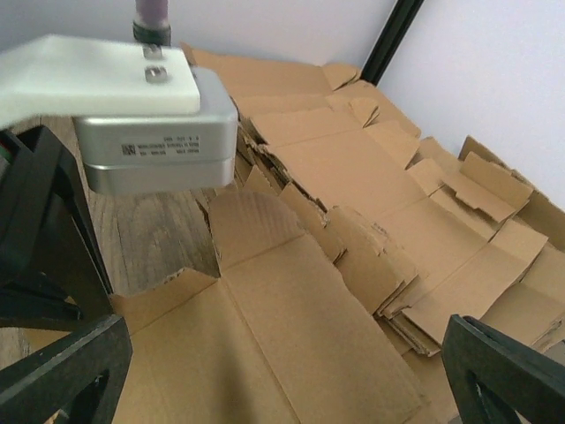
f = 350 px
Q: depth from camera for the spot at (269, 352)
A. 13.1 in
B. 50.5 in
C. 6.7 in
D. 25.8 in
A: C
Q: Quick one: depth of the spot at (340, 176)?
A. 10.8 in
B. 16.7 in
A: B
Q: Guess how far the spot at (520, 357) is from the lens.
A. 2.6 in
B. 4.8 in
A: A
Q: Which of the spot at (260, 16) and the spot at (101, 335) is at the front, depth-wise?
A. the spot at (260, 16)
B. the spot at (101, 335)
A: B
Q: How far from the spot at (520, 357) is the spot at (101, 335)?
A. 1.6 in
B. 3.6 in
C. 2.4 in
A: B
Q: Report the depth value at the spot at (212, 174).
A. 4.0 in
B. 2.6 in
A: A
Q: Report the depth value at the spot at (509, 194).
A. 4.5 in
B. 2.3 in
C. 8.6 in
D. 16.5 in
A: D
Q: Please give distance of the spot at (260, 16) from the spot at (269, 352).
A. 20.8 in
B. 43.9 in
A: A
